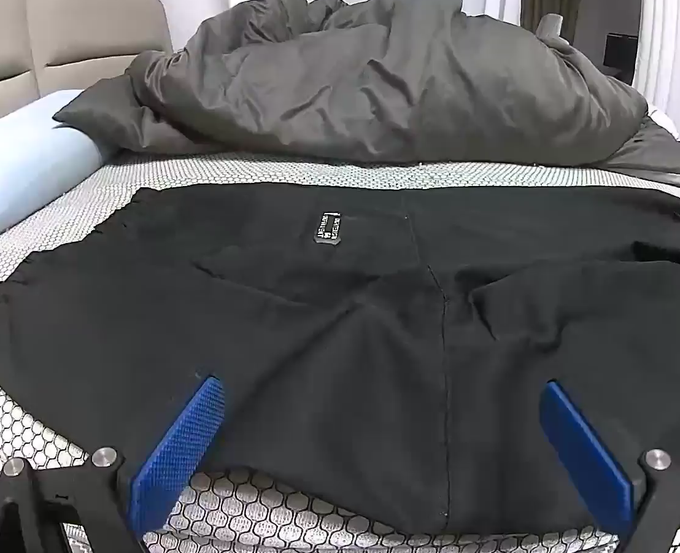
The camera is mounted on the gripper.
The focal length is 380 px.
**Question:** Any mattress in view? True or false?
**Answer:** True.

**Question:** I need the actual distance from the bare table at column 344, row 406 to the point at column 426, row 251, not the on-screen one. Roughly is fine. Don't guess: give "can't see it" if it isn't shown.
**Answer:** can't see it

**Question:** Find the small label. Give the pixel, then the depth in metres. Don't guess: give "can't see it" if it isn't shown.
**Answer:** column 329, row 228, 0.34 m

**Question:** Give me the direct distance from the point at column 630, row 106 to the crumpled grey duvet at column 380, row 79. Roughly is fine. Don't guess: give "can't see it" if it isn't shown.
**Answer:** 0.58 m.

